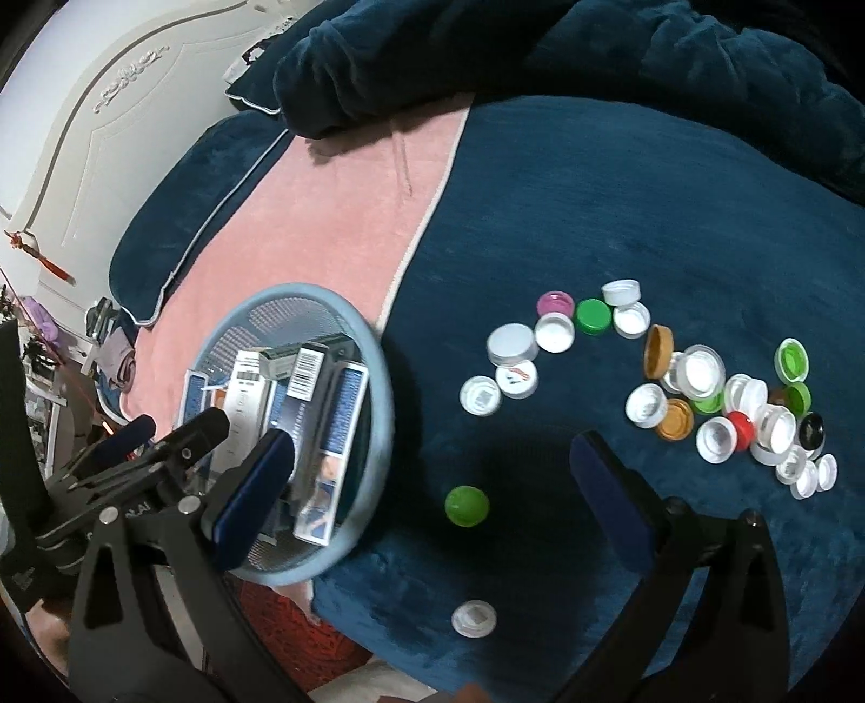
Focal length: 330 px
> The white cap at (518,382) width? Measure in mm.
30 mm
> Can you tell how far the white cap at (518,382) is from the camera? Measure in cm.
23.7 cm
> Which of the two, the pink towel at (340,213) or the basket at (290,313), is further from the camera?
the pink towel
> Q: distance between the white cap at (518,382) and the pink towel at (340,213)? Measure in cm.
31.6 cm
